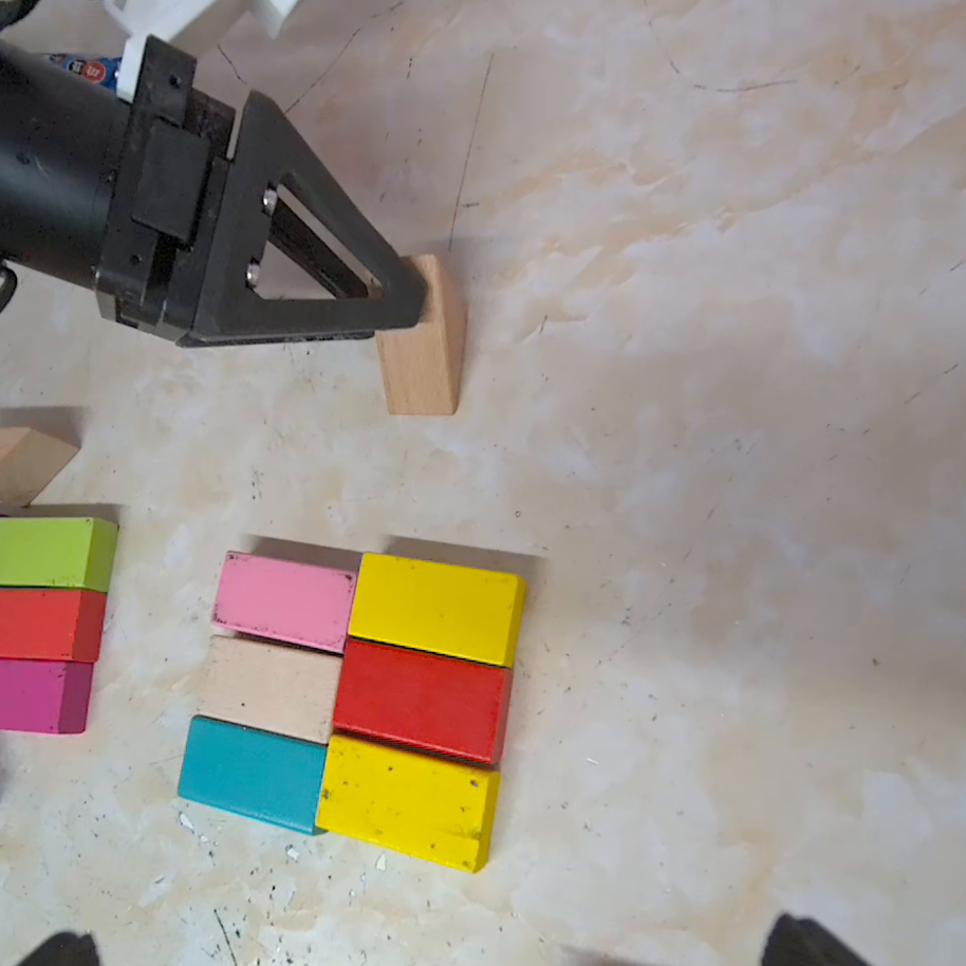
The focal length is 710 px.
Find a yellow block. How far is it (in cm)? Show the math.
Position in the image: (408, 802)
Edge pixels: (323, 783), (491, 823)
Span in the image = √((491 − 323)² + (823 − 783)²) = 173 px
Physical span ≈ 6.2 cm
Depth = focal length × physical span ÷ span in the image = 710 × 6.2 ÷ 173 = 25.4 cm
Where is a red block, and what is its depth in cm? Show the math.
Position in the image: (423, 701)
Edge pixels: (339, 687), (505, 718)
Span in the image = √((505 − 339)² + (718 − 687)²) = 169 px
Physical span ≈ 6.2 cm
Depth = focal length × physical span ÷ span in the image = 710 × 6.2 ÷ 169 = 26.0 cm
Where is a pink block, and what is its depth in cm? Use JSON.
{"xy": [281, 599], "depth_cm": 27.7}
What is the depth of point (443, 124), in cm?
31.5
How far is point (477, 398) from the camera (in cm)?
28.4
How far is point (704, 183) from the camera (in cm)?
27.0
